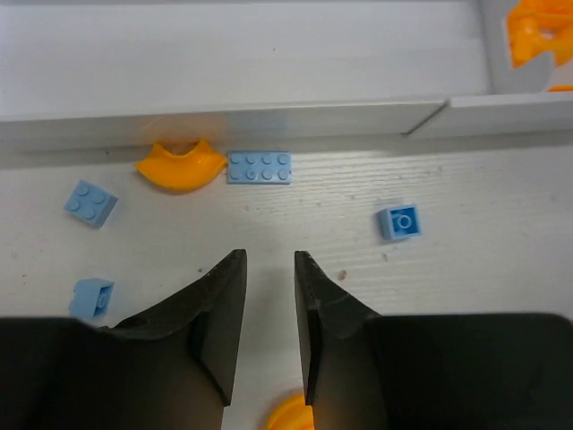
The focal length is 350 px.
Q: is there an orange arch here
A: Yes
